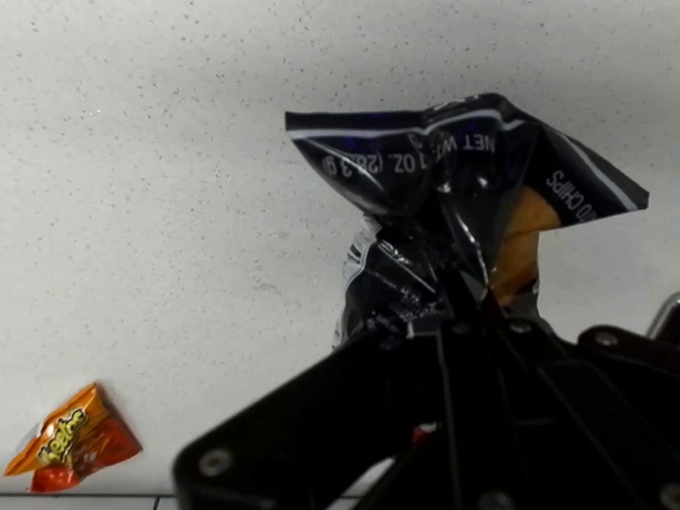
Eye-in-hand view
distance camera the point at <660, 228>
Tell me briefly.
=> The depth is 479 mm.
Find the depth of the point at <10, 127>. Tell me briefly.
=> About 413 mm from the camera.
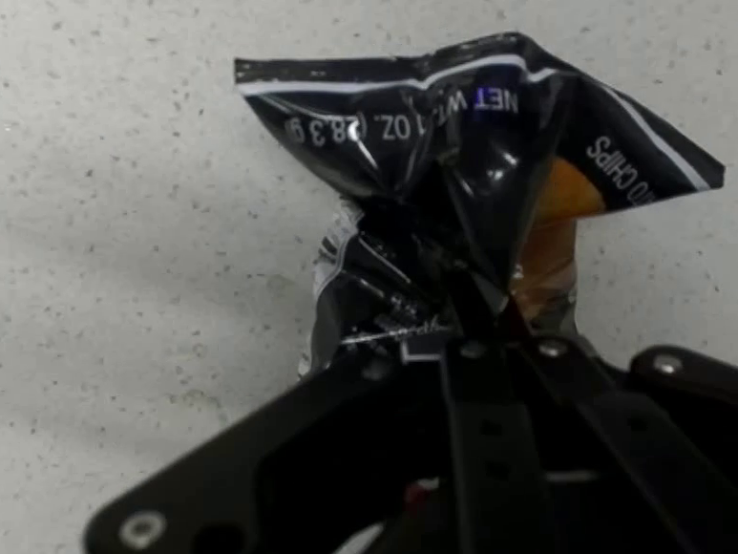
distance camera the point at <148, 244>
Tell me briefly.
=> The depth is 260 mm.
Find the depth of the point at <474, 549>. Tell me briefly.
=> About 76 mm from the camera.
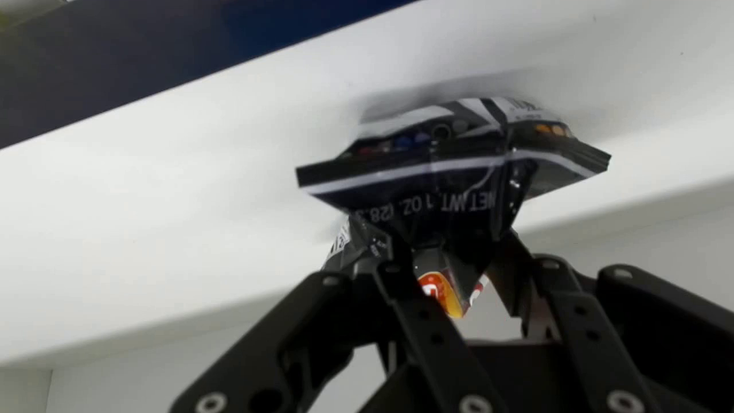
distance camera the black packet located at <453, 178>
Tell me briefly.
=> The depth is 137 mm.
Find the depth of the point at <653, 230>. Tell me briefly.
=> About 370 mm from the camera.
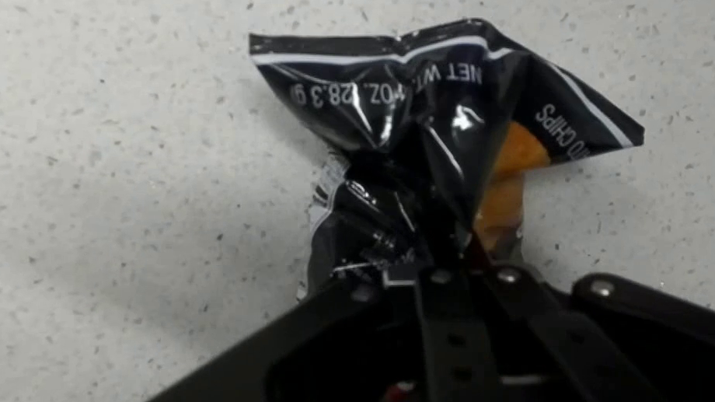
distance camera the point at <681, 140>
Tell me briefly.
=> The depth is 228 mm.
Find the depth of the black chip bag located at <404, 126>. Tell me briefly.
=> About 147 mm from the camera.
